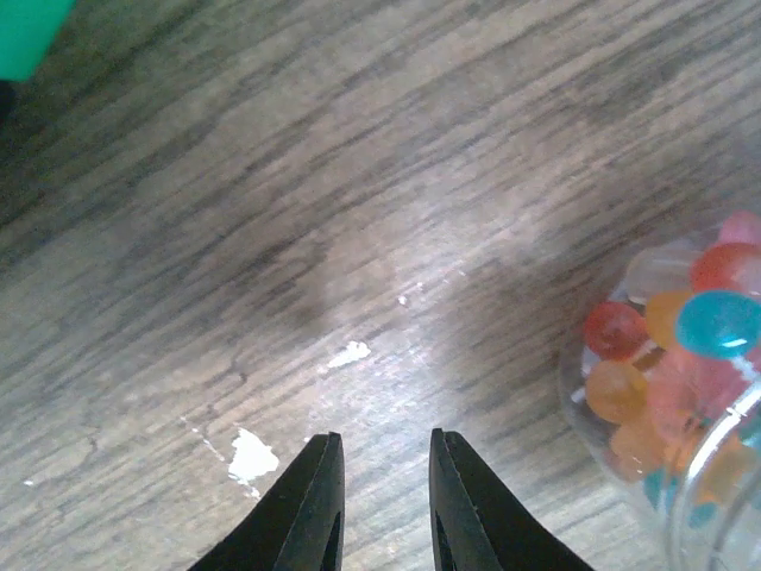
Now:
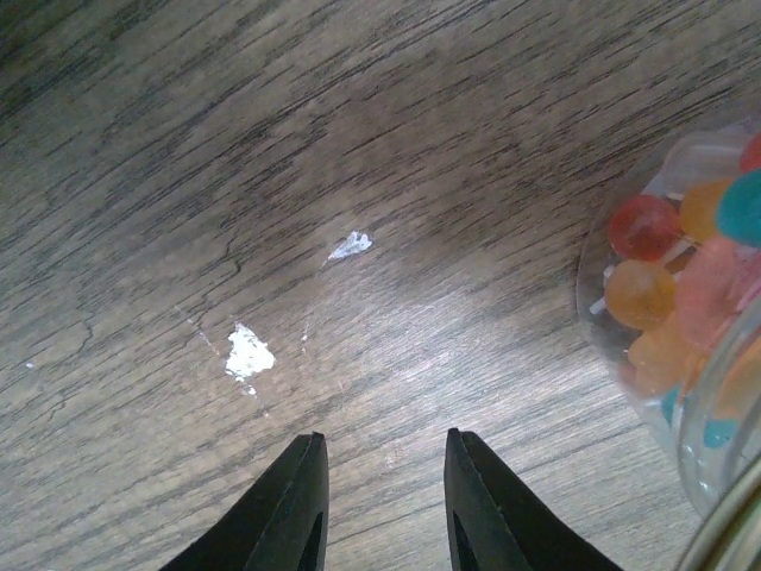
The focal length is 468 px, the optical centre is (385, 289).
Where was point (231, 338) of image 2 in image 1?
[234, 444]
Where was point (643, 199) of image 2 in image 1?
[612, 305]
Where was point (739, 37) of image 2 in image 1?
[676, 169]
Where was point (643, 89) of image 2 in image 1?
[603, 211]
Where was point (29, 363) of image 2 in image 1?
[29, 481]
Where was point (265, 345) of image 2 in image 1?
[270, 448]
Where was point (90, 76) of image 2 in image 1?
[109, 217]
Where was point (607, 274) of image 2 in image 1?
[585, 371]
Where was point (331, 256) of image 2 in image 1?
[331, 364]
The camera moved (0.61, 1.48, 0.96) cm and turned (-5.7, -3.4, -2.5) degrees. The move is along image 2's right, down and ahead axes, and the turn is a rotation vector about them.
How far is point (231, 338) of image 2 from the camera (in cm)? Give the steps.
In image 1: (234, 444)
Lens distortion: small
With the camera's turn undone = (234, 444) rotated by (5.7, 3.4, 2.5) degrees = (262, 386)
Disparity in y = 386 − 338 = 48 px
Pixels from centre = 386 − 289 = 97 px
Depth = (focal length × move down − pixels from centre × move ahead) / disparity = (468 × 1.48 − 97 × 0.96) / 48 = (692.64 − 93.12) / 48 = 599.52 / 48 = 12.5 cm
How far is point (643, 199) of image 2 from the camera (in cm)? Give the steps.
In image 1: (612, 305)
Lens distortion: small
With the camera's turn undone = (612, 305) rotated by (5.7, 3.4, 2.5) degrees = (648, 269)
Disparity in y = 269 − 199 = 70 px
Pixels from centre = 269 − 289 = -20 px
Depth = (focal length × move down − pixels from centre × move ahead) / disparity = (468 × 1.48 − (-20) × 0.96) / 70 = (692.64 − (-19.2)) / 70 = 711.84 / 70 = 10.2 cm
